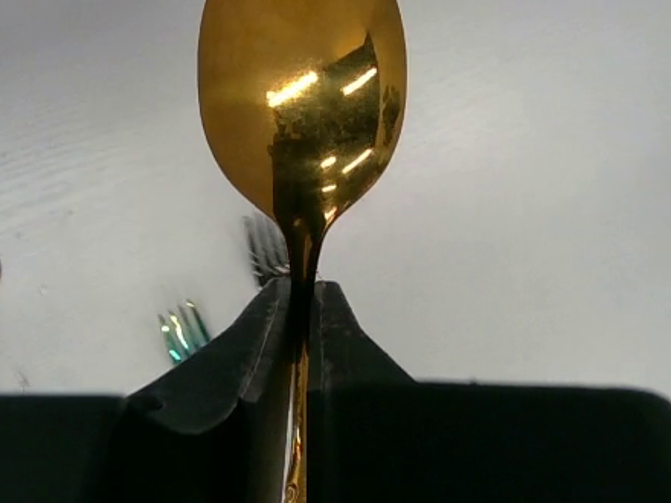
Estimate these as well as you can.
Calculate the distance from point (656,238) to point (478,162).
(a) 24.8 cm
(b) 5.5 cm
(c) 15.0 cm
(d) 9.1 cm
c
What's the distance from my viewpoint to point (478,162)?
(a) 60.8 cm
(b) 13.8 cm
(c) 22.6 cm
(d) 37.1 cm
d
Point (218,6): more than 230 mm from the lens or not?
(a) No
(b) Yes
a
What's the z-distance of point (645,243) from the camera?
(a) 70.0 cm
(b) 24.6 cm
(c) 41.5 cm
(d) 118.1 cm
c
